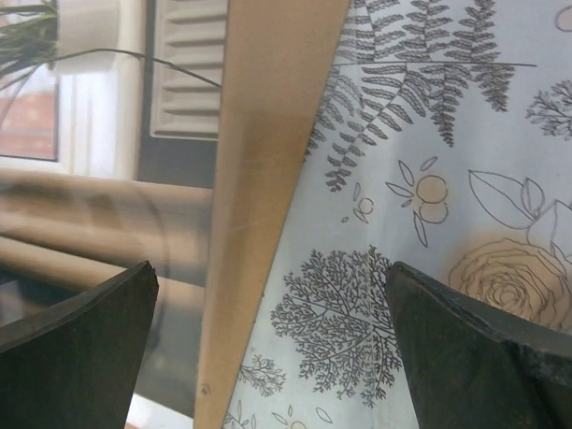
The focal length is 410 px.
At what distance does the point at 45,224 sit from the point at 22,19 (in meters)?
0.118

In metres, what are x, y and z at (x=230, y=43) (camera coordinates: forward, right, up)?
(0.172, -0.024, 0.073)

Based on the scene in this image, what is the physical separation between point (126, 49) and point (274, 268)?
129 mm

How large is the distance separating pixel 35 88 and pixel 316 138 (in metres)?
0.172

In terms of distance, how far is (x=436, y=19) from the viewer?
14.4 cm

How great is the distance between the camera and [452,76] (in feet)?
0.470

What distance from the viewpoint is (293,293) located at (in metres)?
0.170

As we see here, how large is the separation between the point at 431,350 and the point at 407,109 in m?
0.086

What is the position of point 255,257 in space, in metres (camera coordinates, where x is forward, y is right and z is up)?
(0.172, -0.013, -0.018)

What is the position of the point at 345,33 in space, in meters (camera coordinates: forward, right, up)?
(0.156, 0.023, 0.069)

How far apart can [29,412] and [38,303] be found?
0.190 m

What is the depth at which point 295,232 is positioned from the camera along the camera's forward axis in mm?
168

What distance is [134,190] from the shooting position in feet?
0.647

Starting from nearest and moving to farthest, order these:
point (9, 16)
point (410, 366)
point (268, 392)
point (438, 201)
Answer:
point (410, 366) < point (438, 201) < point (268, 392) < point (9, 16)

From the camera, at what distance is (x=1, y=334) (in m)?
0.080

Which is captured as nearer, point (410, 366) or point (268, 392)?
point (410, 366)

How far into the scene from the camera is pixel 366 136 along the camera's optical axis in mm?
156

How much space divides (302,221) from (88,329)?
0.094 m

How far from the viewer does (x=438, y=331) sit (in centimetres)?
10.3

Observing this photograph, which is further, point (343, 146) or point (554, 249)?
point (343, 146)

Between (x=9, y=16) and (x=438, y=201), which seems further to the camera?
(x=9, y=16)

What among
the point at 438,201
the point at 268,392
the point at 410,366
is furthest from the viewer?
the point at 268,392

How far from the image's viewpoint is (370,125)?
0.155 meters
